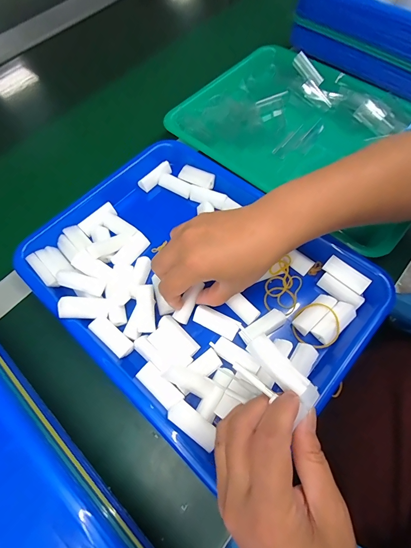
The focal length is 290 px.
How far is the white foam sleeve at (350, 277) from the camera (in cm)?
30.1
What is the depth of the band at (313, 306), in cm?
28.7
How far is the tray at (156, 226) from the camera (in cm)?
31.1
